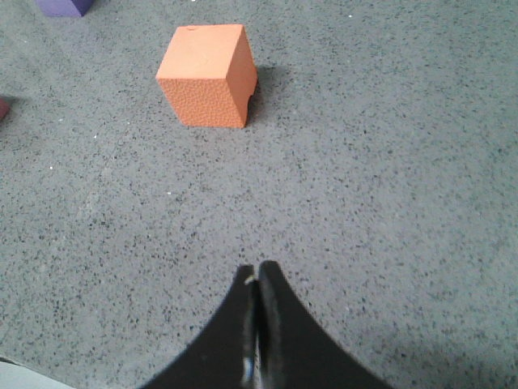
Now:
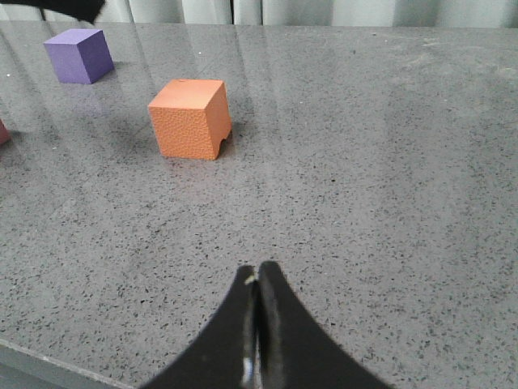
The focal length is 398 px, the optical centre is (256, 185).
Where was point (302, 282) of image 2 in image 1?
[364, 301]
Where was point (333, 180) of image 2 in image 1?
[389, 151]
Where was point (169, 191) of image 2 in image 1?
[198, 177]
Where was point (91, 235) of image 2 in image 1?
[123, 242]
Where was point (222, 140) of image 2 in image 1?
[250, 98]
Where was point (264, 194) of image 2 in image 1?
[307, 176]
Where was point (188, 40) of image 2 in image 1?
out of view
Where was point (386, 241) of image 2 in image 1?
[460, 242]
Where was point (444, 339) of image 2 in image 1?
out of view
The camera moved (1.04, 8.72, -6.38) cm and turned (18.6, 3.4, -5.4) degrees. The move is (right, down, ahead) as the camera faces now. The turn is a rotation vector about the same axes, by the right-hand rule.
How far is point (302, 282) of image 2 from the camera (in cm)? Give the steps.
Same point in image 1: (364, 301)
Lens distortion: small
Corrected for the turn = (364, 301) rotated by (-18.6, -3.4, 5.4) degrees = (335, 470)
Shift in y = 470 - 282 = 188 px
Pixels from centre = 470 - 185 = 285 px
Depth = (focal length * move down - pixels from centre * move ahead) / shift = (398 * 8.72 - 285 * (-6.38)) / 188 = (3470.56 - (-1818.3)) / 188 = 5288.86 / 188 = 28.1 cm
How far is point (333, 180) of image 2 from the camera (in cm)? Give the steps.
Same point in image 1: (389, 151)
Lens distortion: small
Corrected for the turn = (389, 151) rotated by (-18.6, -3.4, 5.4) degrees = (363, 293)
Shift in y = 293 - 180 = 113 px
Pixels from centre = 293 - 185 = 108 px
Depth = (focal length * move down - pixels from centre * move ahead) / shift = (398 * 8.72 - 108 * (-6.38)) / 113 = (3470.56 - (-689.04)) / 113 = 4159.6 / 113 = 36.8 cm
